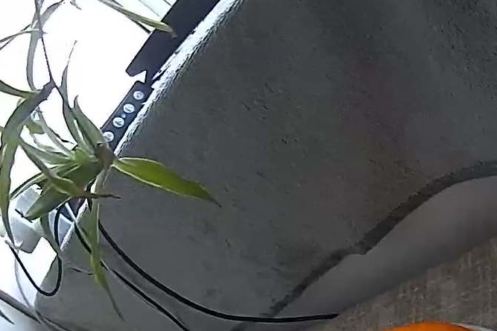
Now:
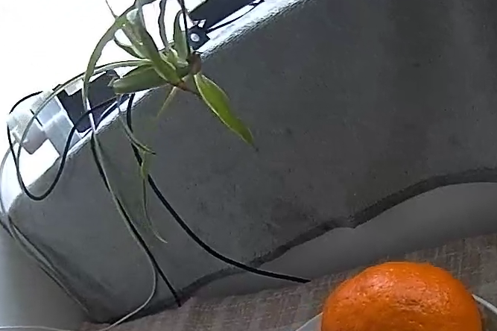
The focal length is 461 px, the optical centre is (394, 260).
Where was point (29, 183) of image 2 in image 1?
[39, 281]
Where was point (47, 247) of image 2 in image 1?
[81, 330]
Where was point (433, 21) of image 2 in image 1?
[366, 5]
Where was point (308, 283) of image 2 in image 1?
[335, 319]
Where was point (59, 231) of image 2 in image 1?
[85, 315]
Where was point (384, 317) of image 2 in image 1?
out of view
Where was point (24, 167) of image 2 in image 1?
[30, 267]
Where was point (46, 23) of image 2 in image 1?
hidden
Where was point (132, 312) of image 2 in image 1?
out of view
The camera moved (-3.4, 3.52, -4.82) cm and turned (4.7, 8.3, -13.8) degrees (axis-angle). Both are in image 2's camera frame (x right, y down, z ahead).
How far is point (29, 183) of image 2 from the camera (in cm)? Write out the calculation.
Same point in image 1: (39, 281)
Lens distortion: too large to triangulate
Estimated depth: about 37.1 cm
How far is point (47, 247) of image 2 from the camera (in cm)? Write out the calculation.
Same point in image 1: (81, 330)
Lens distortion: too large to triangulate
Estimated depth: about 45.1 cm
